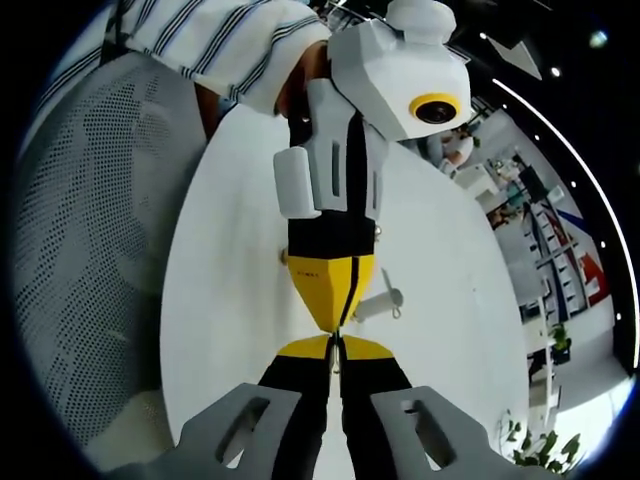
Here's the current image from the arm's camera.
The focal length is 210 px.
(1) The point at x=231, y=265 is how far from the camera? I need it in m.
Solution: 0.188 m
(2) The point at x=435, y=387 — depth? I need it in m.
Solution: 0.237 m
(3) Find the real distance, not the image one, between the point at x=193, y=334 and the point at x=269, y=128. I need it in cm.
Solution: 32.7 cm
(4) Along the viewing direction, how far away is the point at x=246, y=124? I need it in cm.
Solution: 29.3 cm
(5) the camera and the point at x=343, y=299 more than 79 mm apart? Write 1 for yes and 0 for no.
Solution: 1
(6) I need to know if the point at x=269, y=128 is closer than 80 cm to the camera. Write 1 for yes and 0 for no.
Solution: 1
